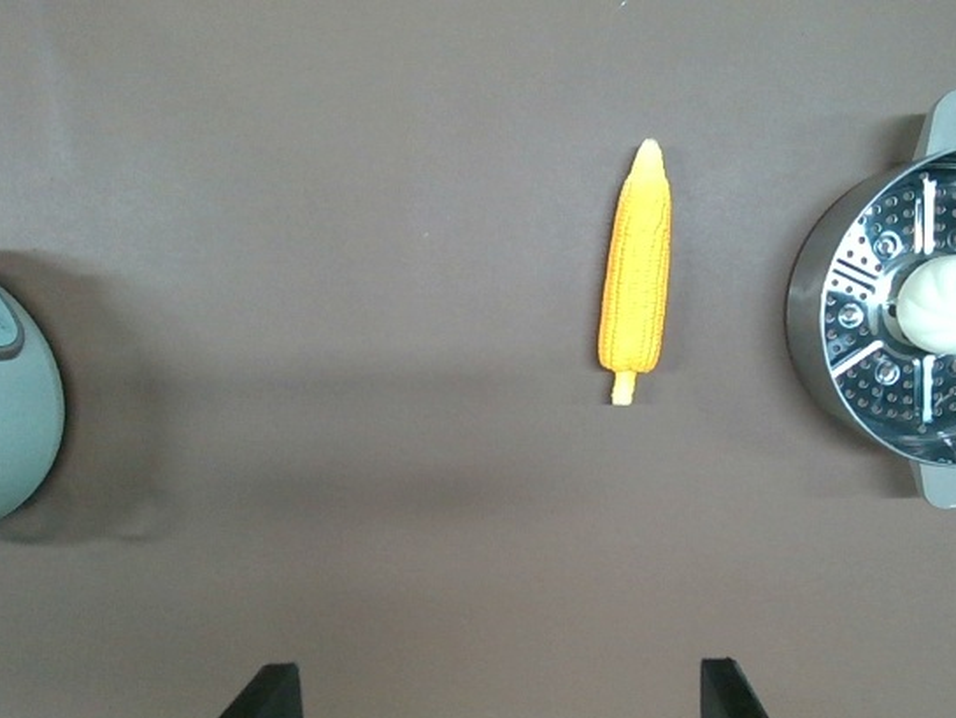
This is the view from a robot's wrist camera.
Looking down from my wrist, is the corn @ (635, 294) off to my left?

no

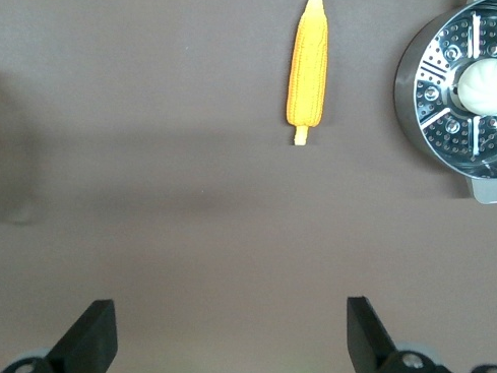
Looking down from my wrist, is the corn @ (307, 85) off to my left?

no

